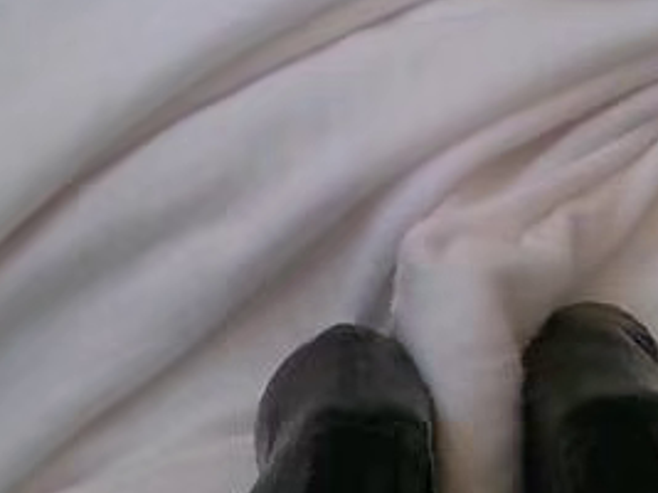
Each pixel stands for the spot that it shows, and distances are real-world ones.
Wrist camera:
<question>Distance between point (25, 282) and point (82, 306) please</question>
<answer>6 mm</answer>
<question>Tell me the distance from the viewpoint to point (462, 223).</question>
<answer>96 mm</answer>
<question>Find the depth of point (82, 306).</question>
<answer>103 mm</answer>
<question>camera to point (25, 282) distance pls</question>
<answer>104 mm</answer>
<question>I need to know if point (641, 57) is closer than 230 mm to the camera. Answer yes or no.</question>
<answer>yes</answer>
